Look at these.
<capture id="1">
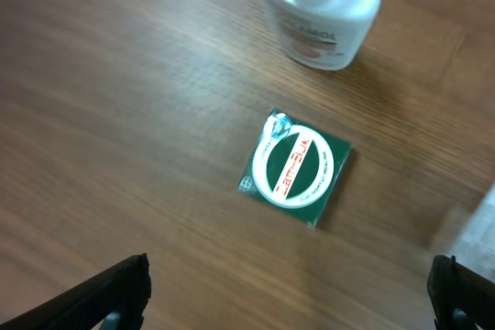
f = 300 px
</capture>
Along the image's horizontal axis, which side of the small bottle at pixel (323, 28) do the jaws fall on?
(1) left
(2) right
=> 1
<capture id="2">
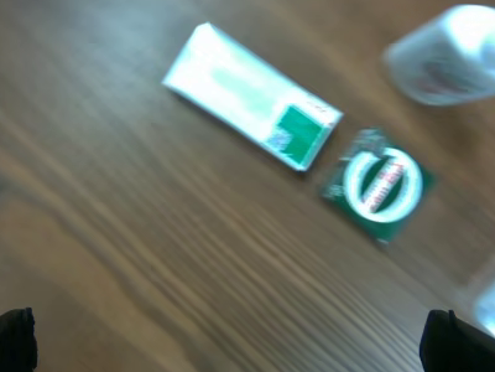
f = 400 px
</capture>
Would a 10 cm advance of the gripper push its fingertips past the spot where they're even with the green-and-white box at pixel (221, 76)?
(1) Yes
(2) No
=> 2
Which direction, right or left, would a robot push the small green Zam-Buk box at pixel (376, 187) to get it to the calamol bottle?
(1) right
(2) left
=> 1
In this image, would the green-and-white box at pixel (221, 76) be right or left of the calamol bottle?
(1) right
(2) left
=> 2
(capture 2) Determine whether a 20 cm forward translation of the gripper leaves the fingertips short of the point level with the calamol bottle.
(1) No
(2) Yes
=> 1
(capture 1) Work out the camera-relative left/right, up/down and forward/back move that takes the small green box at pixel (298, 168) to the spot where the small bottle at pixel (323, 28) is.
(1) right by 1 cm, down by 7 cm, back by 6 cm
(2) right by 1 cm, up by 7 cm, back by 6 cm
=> 2
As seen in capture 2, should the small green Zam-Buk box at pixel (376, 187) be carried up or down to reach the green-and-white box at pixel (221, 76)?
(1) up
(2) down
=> 1
